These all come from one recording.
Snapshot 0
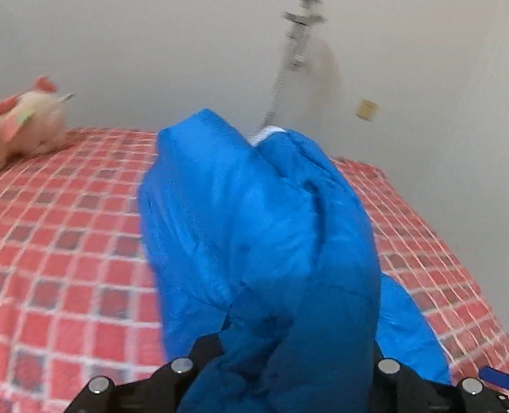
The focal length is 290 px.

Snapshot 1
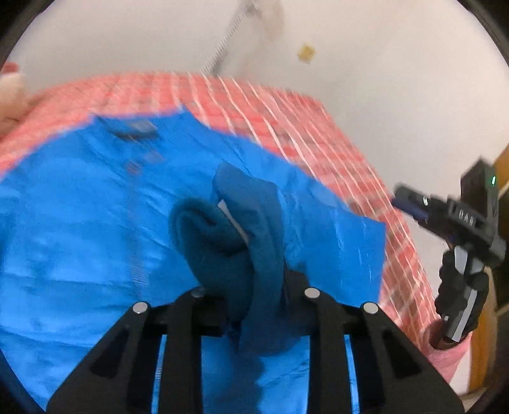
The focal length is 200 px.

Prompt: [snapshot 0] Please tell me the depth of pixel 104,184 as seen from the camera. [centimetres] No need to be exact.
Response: 50 cm.

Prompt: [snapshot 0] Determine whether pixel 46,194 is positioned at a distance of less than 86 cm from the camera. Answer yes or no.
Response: Yes.

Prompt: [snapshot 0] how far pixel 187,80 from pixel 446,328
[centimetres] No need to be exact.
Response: 117 cm.

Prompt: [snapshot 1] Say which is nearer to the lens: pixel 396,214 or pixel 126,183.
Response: Pixel 126,183.

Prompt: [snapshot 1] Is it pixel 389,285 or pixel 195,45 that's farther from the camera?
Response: Pixel 195,45.

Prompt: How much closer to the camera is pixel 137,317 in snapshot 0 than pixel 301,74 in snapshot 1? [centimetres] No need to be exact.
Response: 62 cm.

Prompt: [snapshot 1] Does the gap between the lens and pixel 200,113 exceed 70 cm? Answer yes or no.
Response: No.

